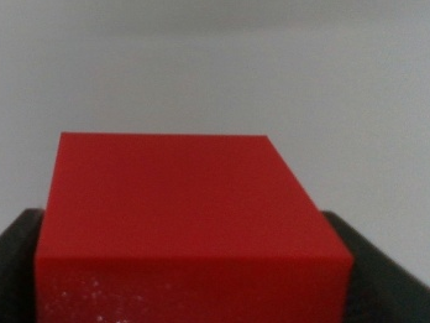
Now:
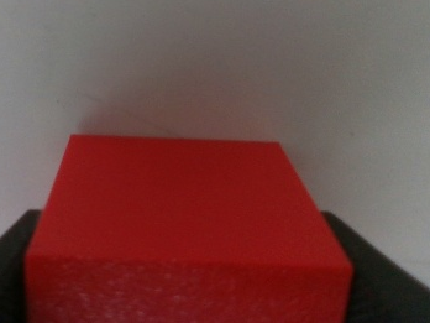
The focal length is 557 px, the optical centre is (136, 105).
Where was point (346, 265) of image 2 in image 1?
on the gripper
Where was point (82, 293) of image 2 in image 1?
moved
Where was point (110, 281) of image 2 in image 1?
moved
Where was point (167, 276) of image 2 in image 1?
moved
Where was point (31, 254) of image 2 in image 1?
on the gripper
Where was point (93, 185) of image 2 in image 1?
on the gripper
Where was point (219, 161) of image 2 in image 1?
moved
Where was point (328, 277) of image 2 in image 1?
on the gripper
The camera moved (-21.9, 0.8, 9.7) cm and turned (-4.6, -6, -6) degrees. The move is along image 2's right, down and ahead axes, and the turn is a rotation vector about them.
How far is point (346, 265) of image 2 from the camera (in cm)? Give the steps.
Same point in image 1: it moves with the camera, so can't triangulate
Estimated depth ≈ 9.0 cm
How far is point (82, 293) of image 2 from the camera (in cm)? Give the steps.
Same point in image 1: it moved, so can't triangulate
Estimated depth ≈ 8.8 cm
